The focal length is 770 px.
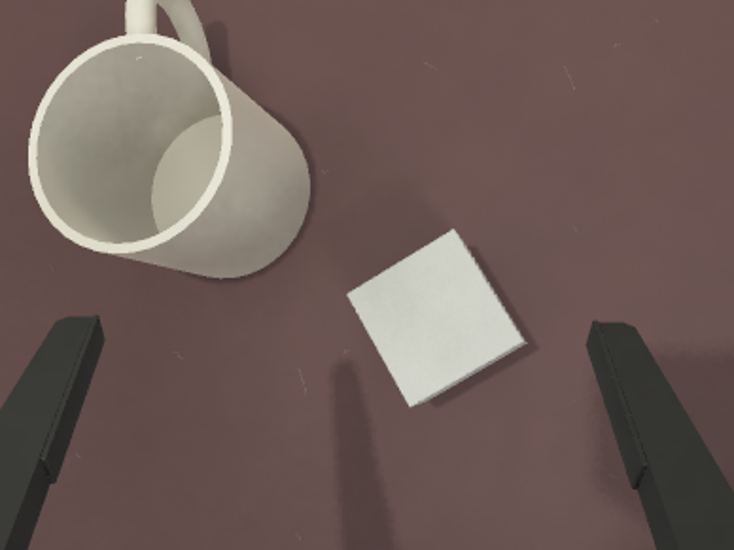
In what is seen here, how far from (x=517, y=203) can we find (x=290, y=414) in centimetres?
11.6

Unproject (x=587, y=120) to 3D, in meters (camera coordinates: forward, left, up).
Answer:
(0.279, -0.080, 0.057)

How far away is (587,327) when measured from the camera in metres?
0.272

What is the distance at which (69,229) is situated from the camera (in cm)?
23.4

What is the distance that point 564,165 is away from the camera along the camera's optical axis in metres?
0.279

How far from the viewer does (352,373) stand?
28.9 cm

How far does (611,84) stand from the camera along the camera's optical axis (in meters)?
0.278

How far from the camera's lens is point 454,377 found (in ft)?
0.795

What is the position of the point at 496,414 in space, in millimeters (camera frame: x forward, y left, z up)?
(276, -46, -49)

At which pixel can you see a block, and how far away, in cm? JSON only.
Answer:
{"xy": [436, 318], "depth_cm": 24.5}

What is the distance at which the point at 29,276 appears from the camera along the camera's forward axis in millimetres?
325

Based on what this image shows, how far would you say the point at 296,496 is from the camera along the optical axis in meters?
0.290

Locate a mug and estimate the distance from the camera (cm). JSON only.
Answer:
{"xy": [163, 148], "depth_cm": 31.0}
